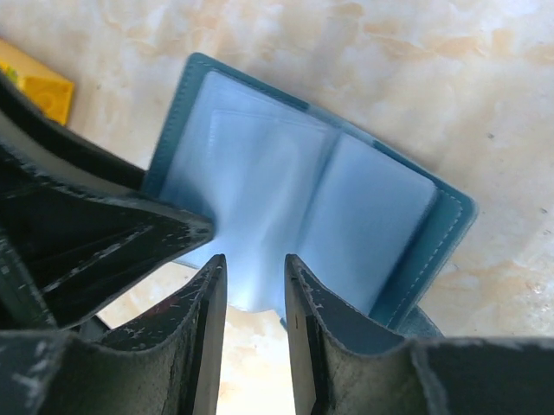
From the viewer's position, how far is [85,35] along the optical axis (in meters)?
0.245

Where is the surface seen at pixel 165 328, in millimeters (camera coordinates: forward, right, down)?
(76, -23, 25)

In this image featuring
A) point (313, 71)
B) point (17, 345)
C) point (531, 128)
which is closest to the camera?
point (17, 345)

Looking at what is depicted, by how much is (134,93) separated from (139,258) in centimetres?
12.1

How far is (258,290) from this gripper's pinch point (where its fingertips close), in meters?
0.043

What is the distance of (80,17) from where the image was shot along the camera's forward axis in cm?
24.5

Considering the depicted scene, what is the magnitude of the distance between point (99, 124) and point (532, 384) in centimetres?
26.8

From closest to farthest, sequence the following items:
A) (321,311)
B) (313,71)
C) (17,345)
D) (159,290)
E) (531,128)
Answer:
(17,345), (321,311), (531,128), (313,71), (159,290)

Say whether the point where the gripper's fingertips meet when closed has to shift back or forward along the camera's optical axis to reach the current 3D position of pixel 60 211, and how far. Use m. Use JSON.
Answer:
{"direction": "back", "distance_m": 0.021}

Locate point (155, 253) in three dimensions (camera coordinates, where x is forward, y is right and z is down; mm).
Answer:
(166, -55, 21)

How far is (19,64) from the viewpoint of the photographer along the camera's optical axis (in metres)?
0.239

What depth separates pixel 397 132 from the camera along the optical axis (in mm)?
170

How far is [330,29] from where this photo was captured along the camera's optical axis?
17.7cm

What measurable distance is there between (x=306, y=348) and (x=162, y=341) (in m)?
0.029

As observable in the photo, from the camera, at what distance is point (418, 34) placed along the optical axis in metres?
0.161

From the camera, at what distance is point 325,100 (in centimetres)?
18.2

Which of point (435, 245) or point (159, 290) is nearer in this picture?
point (435, 245)

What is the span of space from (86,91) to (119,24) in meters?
0.051

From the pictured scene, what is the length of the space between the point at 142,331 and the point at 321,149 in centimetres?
11.5

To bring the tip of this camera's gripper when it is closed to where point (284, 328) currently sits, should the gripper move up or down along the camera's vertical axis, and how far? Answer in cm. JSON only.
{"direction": "down", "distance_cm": 4.6}

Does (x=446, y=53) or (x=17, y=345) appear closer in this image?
(x=17, y=345)

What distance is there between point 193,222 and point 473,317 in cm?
13.1

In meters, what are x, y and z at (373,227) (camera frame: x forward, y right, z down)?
(0.159, 0.041, 0.009)

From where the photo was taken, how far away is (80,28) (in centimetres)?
24.6

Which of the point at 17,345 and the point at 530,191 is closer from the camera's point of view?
the point at 17,345

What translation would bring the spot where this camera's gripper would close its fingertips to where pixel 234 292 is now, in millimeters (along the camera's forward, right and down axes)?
(43, -14, 22)

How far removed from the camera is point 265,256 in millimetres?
180
